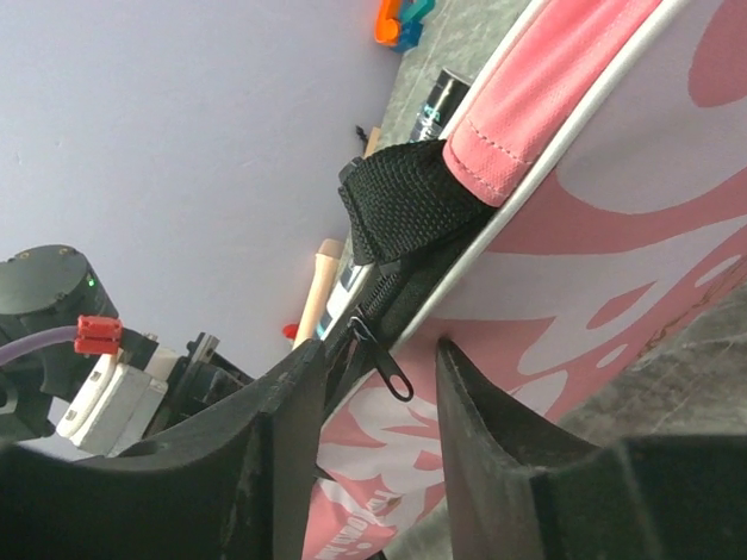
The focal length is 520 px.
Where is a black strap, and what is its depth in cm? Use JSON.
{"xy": [408, 201], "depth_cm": 10.6}
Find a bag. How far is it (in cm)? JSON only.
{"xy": [671, 130], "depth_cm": 9.9}
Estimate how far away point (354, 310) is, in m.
0.139
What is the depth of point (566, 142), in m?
0.091
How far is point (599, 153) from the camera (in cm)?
9.7
